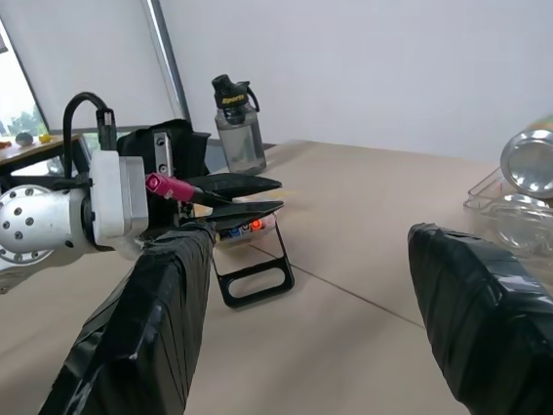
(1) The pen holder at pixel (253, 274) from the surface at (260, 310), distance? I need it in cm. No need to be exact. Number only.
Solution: 4
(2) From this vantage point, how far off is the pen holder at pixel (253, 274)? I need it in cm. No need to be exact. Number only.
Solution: 39
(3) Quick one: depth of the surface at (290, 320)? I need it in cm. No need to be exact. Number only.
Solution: 35
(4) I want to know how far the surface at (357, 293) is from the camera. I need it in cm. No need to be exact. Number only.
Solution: 37
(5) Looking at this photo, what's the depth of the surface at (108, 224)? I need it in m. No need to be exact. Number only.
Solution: 0.25
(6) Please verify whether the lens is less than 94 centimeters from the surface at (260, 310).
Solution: Yep
